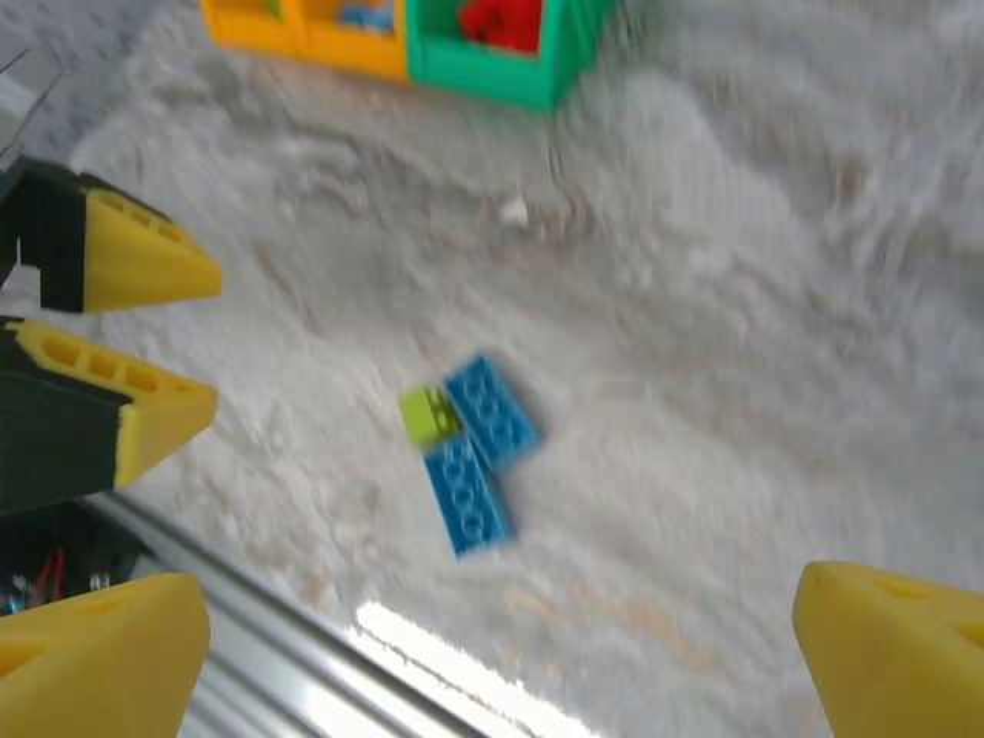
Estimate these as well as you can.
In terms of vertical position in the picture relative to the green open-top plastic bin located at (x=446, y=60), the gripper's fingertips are further down.
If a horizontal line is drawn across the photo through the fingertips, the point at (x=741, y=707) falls below it.
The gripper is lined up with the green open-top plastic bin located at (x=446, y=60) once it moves 3.3cm left and 8.9cm up.
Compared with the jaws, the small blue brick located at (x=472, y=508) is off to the left.
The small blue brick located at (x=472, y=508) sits 33.9cm from the camera.
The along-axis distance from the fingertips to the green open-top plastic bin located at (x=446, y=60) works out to 40.0cm.
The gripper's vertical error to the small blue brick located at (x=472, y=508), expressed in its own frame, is 14.3cm down.
